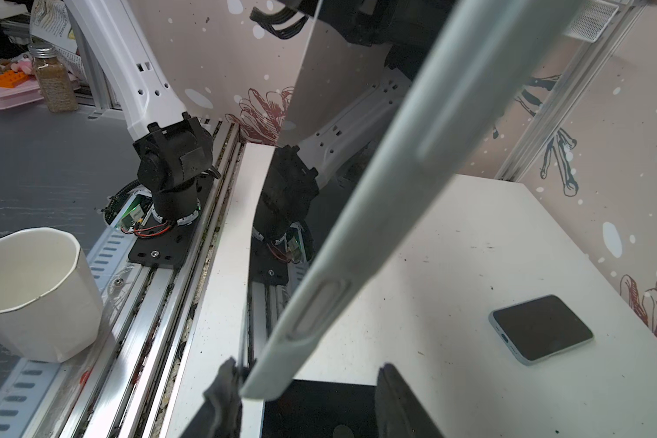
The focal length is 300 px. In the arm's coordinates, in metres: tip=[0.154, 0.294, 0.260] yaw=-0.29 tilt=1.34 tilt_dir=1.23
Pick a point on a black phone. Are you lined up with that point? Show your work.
Black phone: pixel (320, 425)
Going straight down, the gripper lands: below the picture
Gap right in the picture: about 0.061 m
Gap up in the picture: about 0.057 m
Picture right, in the arm's axes = (cos(yaw), sin(yaw)) = (cos(-0.29), sin(-0.29)) = (0.958, -0.286)
Picture up, in the arm's axes = (-sin(yaw), cos(yaw)) = (0.286, 0.958)
Move = gap right * picture right + gap up * picture up = 0.061 * (0.958, -0.286) + 0.057 * (0.286, 0.958) = (0.075, 0.037) m
Goal = tip + move = (0.154, 0.294) + (0.075, 0.037) = (0.229, 0.331) m
Length of the move = sqrt(0.075^2 + 0.037^2) = 0.084 m
Lined up (within 0.02 m)? 0.084 >= 0.02, so no
